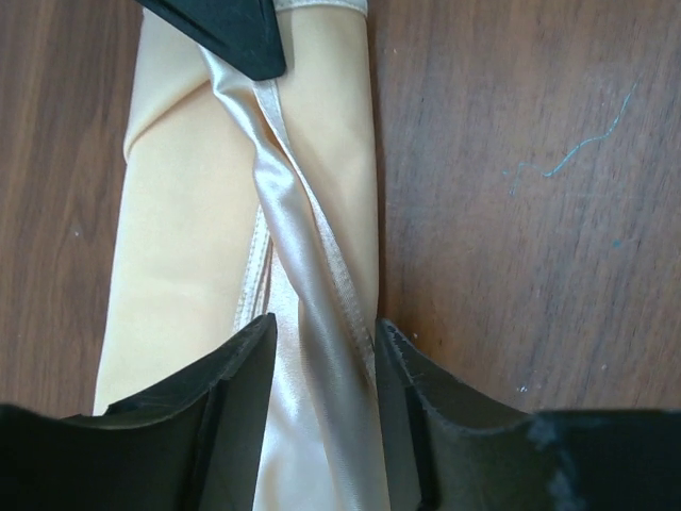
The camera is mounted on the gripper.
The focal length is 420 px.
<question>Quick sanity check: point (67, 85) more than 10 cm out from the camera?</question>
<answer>yes</answer>
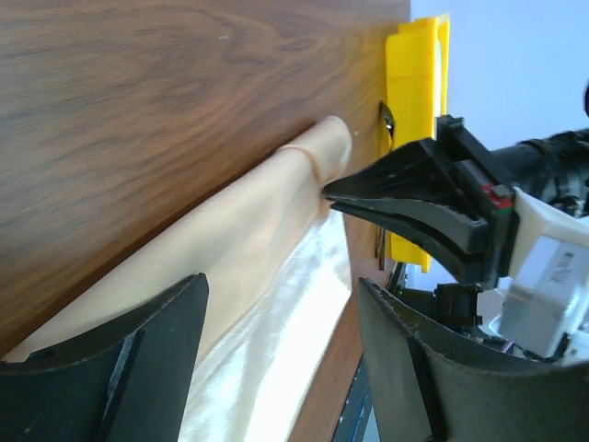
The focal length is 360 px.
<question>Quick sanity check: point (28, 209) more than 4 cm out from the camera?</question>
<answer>yes</answer>
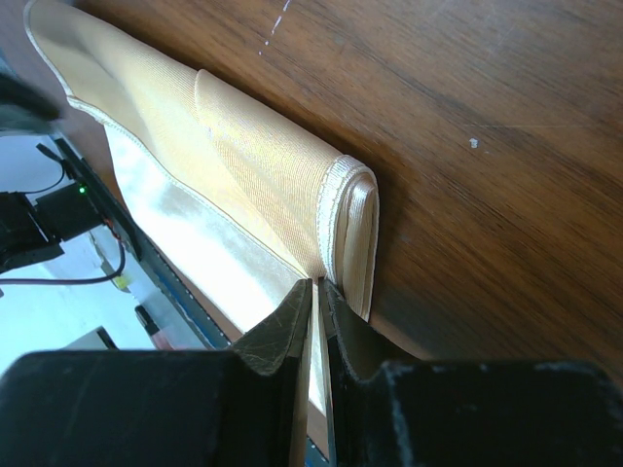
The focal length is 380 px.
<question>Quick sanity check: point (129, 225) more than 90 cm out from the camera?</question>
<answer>no</answer>
